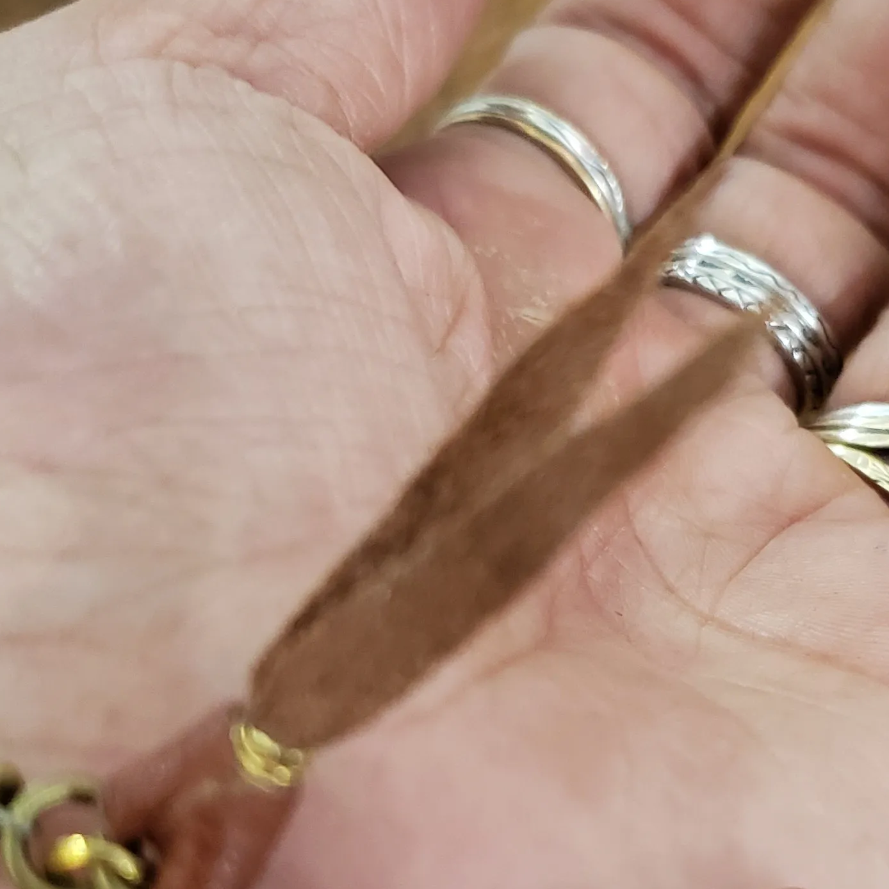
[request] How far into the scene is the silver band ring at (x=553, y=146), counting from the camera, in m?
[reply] roughly 0.284 m
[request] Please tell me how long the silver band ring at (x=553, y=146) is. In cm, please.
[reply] roughly 2.2 cm
